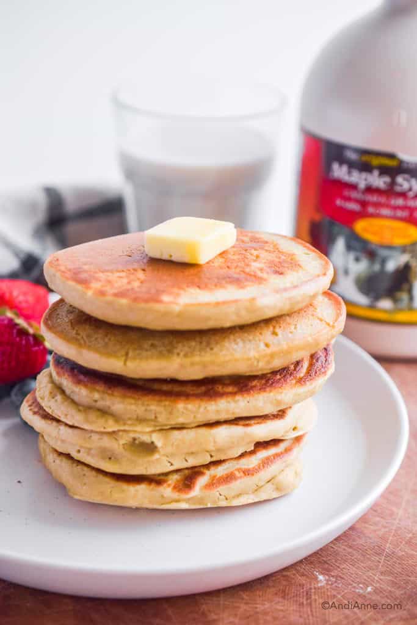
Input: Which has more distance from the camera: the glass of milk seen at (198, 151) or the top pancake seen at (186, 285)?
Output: In terms of distance to the camera, between the top pancake seen at (186, 285) and the glass of milk seen at (198, 151) the larger belongs to the glass of milk.
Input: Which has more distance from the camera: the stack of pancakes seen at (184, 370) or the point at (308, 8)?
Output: In terms of distance to the camera, between the point at (308, 8) and the stack of pancakes seen at (184, 370) the larger belongs to the point at (308, 8).
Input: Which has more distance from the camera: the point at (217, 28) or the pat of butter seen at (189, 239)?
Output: In terms of distance to the camera, between the pat of butter seen at (189, 239) and the point at (217, 28) the larger belongs to the point at (217, 28).
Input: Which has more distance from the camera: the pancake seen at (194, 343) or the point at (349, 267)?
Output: In terms of distance to the camera, between the point at (349, 267) and the pancake seen at (194, 343) the larger belongs to the point at (349, 267).
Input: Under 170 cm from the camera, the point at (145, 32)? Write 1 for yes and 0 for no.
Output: 1
